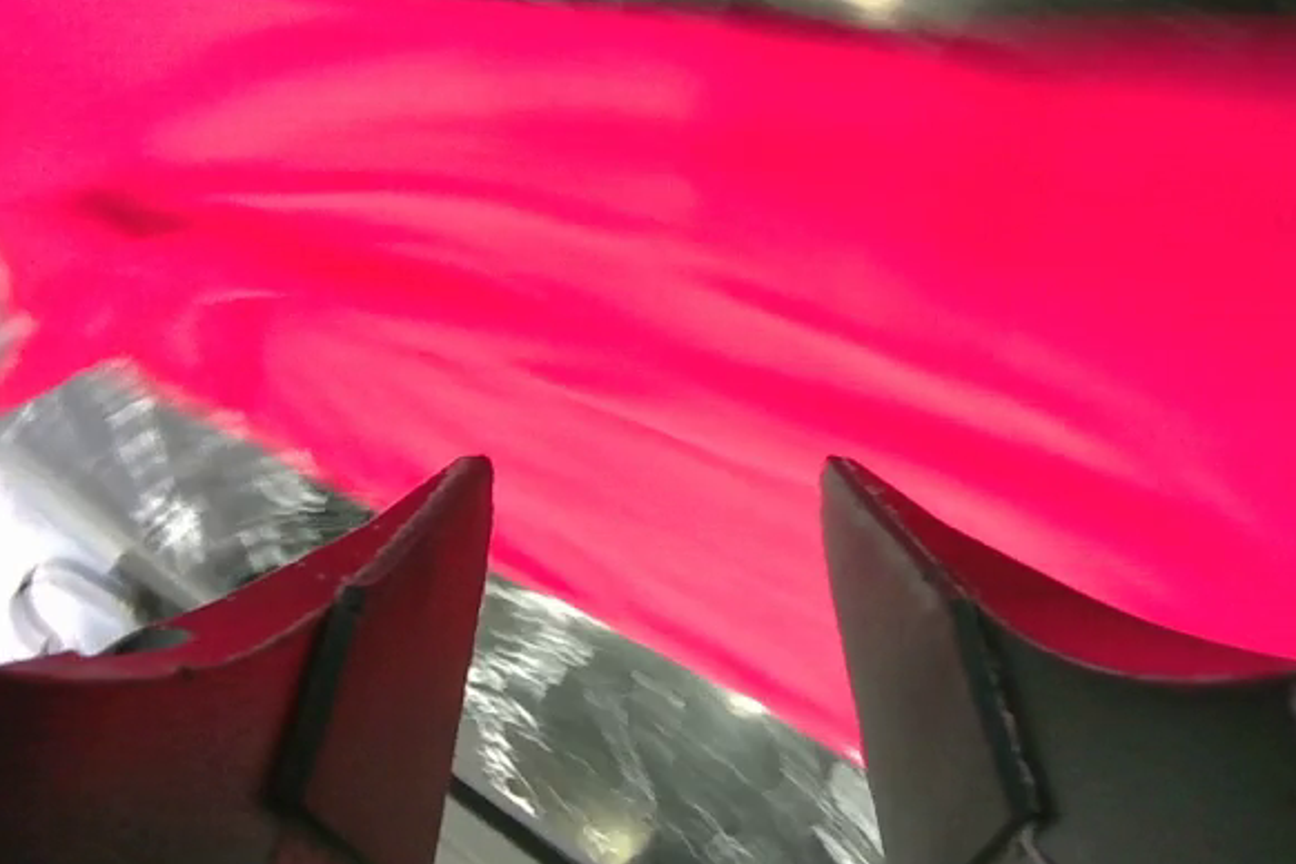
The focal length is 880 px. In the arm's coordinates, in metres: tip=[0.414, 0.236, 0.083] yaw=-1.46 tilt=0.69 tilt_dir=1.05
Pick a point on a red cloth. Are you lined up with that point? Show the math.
Red cloth: pixel (651, 259)
Spot straight below the gripper: (821, 325)
Offset right in the picture ~ -0.045 m
Offset up in the picture ~ 0.008 m
Picture right, in the arm's axes = (cos(yaw), sin(yaw)) = (cos(-1.46), sin(-1.46)) = (0.111, -0.994)
Picture up, in the arm's axes = (-sin(yaw), cos(yaw)) = (0.994, 0.111)
Move = offset right * picture right + offset up * picture up = -0.045 * (0.111, -0.994) + 0.008 * (0.994, 0.111) = (0.003, 0.046) m
Goal = tip + move = (0.414, 0.236) + (0.003, 0.046) = (0.417, 0.282) m
Length of the move = sqrt(0.003**2 + 0.046**2) = 0.046 m
Lined up (within 0.02 m)? 0.046 >= 0.02, so no
